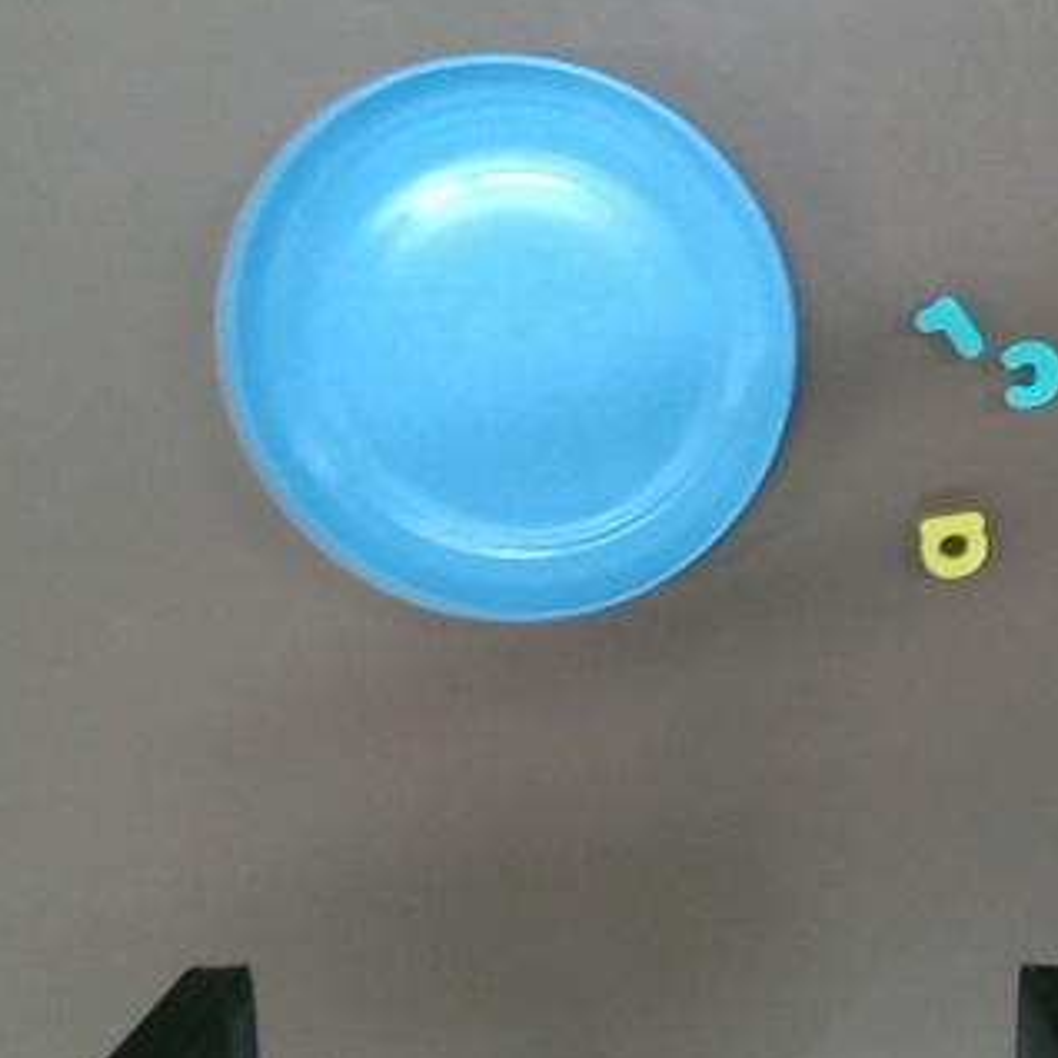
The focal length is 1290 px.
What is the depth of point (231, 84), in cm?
44.1
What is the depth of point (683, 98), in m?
0.447
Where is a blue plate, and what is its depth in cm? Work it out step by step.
Pixel: (507, 341)
Edges: (217, 337), (796, 337)
Span in the image = 796 − 217 = 579 px
True span ≈ 19.8 cm
Distance from the camera = focal length × true span ÷ span in the image = 1290 × 19.8 ÷ 579 = 44.1 cm
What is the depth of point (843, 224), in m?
0.461
